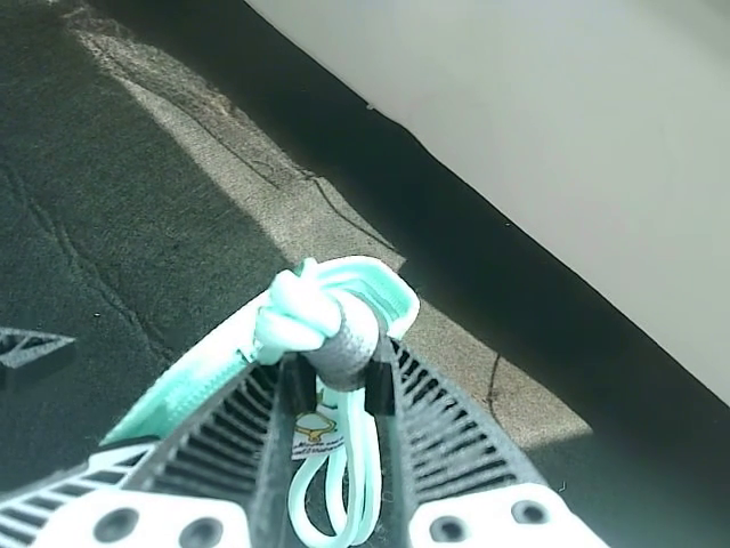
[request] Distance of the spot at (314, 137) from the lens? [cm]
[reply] 47.3 centimetres
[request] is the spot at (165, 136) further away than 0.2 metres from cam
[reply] yes
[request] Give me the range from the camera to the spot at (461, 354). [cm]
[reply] 39.8 centimetres
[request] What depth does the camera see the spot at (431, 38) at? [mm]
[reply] 372 millimetres
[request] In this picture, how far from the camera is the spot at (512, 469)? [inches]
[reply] 3.5 inches
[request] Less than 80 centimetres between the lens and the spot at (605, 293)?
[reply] yes
